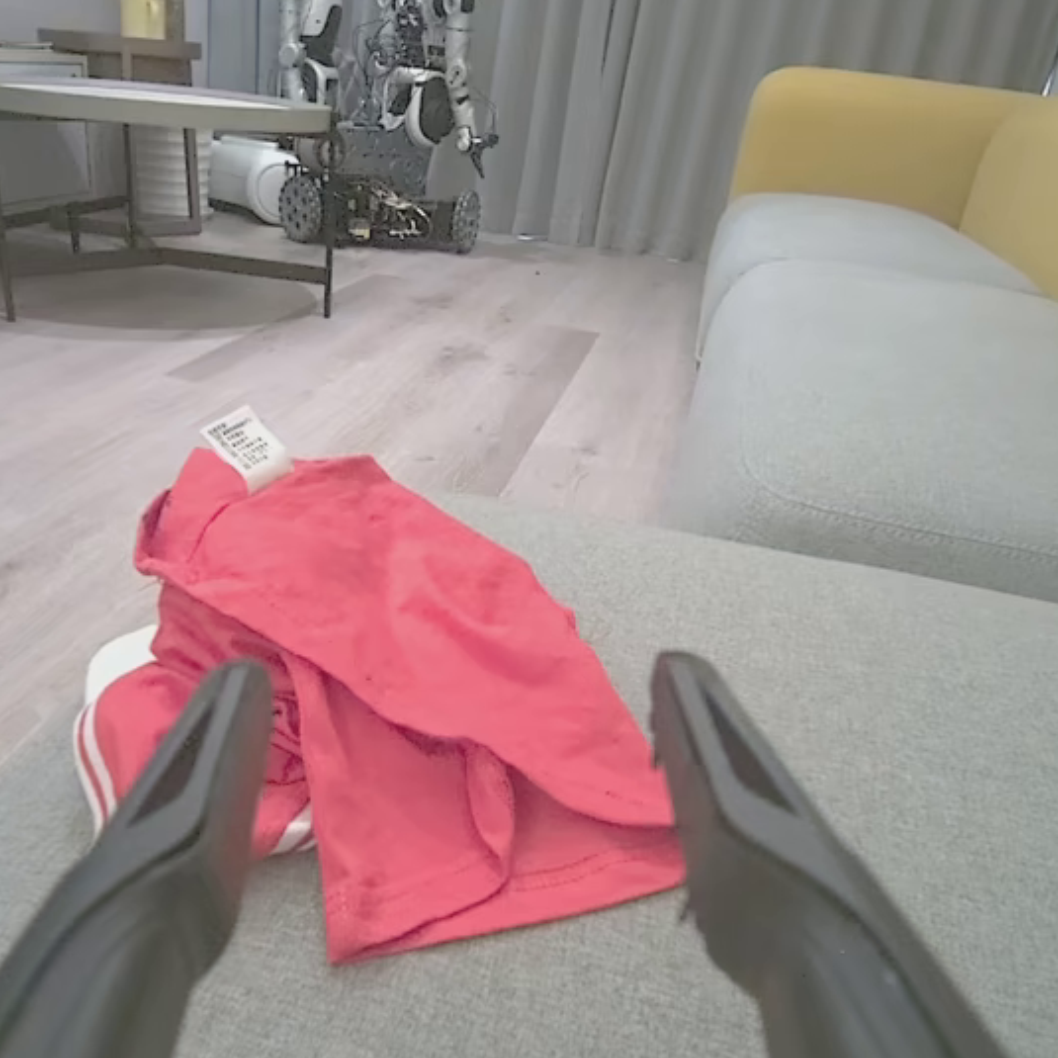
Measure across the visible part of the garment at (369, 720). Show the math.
Physical size ≈ 18.6 cm
Edge pixels: (158, 596), (659, 890)
Size in pixels = √((659 − 158)² + (890 − 596)²) = 581 px
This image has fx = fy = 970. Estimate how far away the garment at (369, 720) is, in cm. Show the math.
Distance = focal length × physical size ÷ size in pixels = 970 × 18.6 ÷ 581 = 31.1 cm
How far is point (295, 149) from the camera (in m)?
3.256
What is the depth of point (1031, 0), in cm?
307.1
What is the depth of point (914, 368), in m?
0.924
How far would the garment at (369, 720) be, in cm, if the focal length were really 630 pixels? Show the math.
Distance = focal length × physical size ÷ size in pixels = 630 × 18.6 ÷ 581 = 20.2 cm
